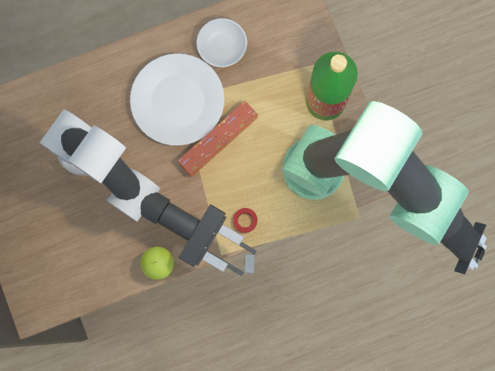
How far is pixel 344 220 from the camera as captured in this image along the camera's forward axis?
2.077m

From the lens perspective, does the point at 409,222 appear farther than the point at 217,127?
No

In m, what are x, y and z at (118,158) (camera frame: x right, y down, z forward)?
(-0.248, -0.051, 1.858)

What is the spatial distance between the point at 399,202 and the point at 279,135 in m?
0.486

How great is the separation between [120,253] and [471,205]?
1.294 metres

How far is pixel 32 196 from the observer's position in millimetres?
2086

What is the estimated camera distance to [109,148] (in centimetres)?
180.6

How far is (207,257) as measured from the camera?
6.438 feet

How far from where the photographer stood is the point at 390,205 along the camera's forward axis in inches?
115.63

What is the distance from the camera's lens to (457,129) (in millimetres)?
2971

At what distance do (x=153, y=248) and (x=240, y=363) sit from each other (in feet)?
3.125

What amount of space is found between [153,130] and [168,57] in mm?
165

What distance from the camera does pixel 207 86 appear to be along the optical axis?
83.11 inches

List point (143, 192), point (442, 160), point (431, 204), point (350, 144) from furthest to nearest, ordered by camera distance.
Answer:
point (442, 160), point (143, 192), point (431, 204), point (350, 144)

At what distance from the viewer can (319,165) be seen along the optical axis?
182.7cm

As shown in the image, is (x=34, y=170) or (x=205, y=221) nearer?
(x=205, y=221)

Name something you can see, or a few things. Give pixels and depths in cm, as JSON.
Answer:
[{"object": "bottle", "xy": [331, 85], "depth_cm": 185.8}, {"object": "plate", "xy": [177, 99], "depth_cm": 211.3}]

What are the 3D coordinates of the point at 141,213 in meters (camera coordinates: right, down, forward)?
(-0.214, 0.057, 1.953)
